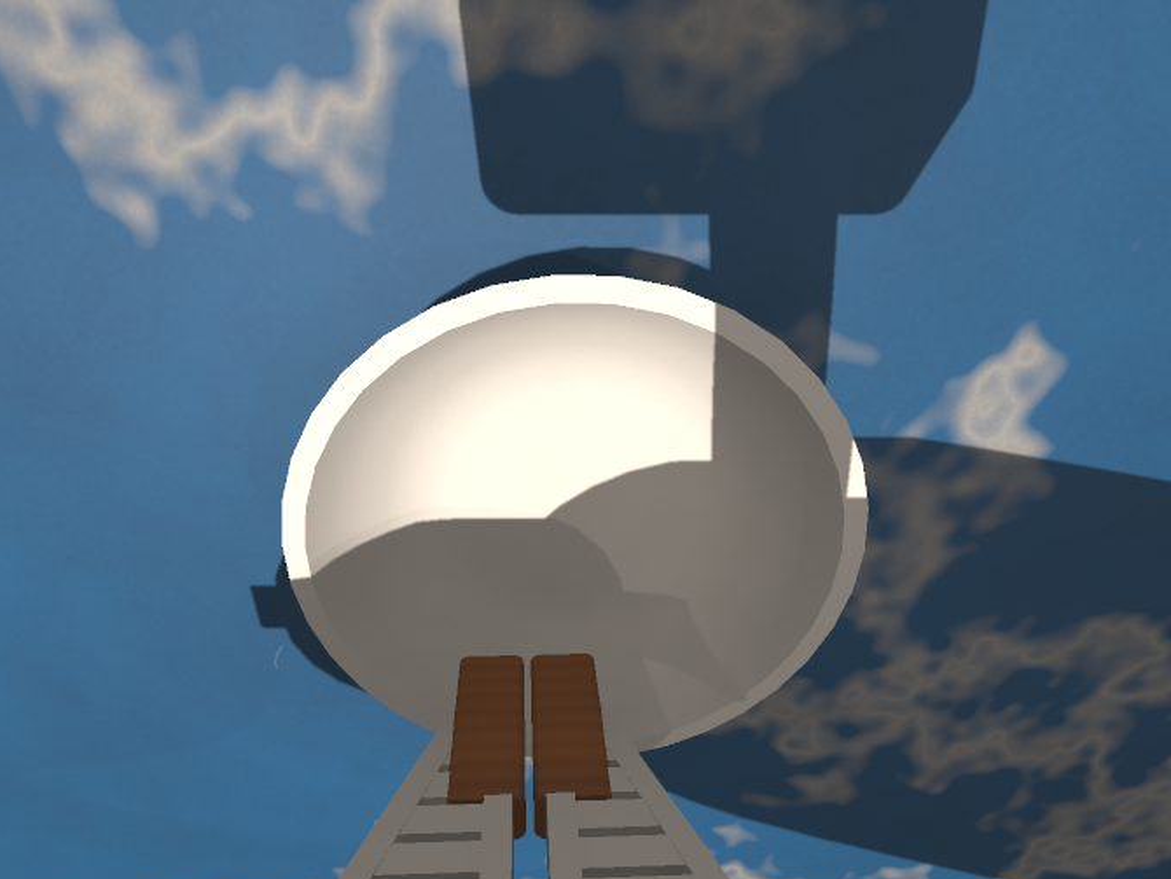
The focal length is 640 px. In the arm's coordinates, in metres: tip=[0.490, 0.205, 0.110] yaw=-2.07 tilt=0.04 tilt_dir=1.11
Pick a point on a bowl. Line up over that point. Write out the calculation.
Bowl: at (577, 504)
Spot straight below the gripper: (529, 594)
Error right in the picture ≈ 0.007 m
Error up in the picture ≈ 0.018 m
Picture right, in the arm's axes = (cos(yaw), sin(yaw)) = (cos(-2.07), sin(-2.07)) = (-0.479, -0.878)
Picture up, in the arm's axes = (-sin(yaw), cos(yaw)) = (0.878, -0.479)
Move = error right · picture right + error up · picture up = 0.007 · (-0.479, -0.878) + 0.018 · (0.878, -0.479) = (0.012, -0.015) m
Goal = tip + move = (0.490, 0.205) + (0.012, -0.015) = (0.502, 0.190) m
Length of the move = √(0.012² + (-0.015)²) = 0.019 m
Lined up to begin with (within 0.02 m)? 0.019 < 0.02, so yes
